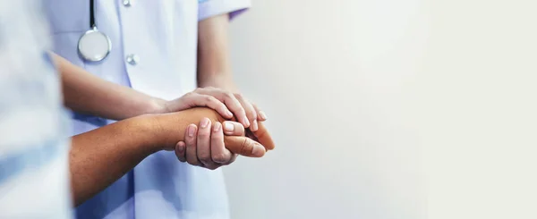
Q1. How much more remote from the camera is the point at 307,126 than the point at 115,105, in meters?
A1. 0.30 meters

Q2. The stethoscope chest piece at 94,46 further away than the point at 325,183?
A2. no

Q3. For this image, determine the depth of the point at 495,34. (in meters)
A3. 1.35 meters

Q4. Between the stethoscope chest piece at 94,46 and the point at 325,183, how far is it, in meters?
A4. 0.50 meters

